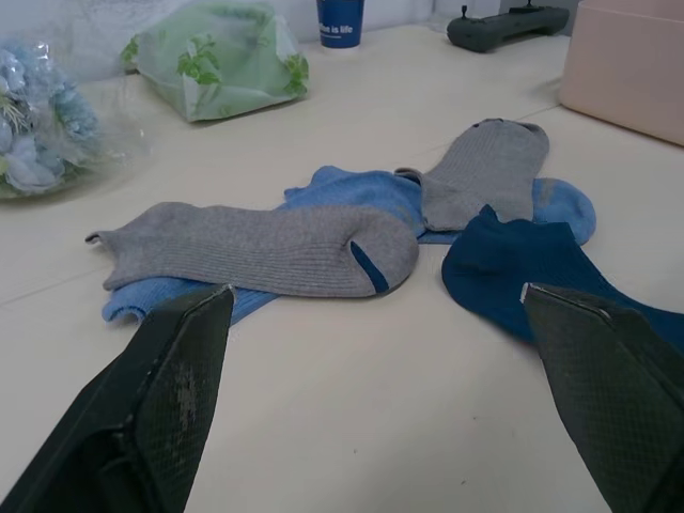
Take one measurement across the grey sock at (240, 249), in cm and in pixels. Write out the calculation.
Actual size: about 19.5 cm
Edge pixels: (106, 247), (417, 253)
Size in pixels = sqrt((417 - 106)^2 + (253 - 247)^2) = 311 px
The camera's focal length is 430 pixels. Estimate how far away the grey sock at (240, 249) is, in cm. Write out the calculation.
Depth = focal length * actual size / size in pixels = 430 * 19.5 / 311 = 27.0 cm
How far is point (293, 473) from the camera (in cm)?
16.8
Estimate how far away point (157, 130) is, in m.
0.427
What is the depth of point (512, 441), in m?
0.175
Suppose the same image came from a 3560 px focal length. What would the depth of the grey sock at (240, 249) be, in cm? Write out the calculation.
Depth = focal length * actual size / size in pixels = 3560 * 19.5 / 311 = 223.2 cm
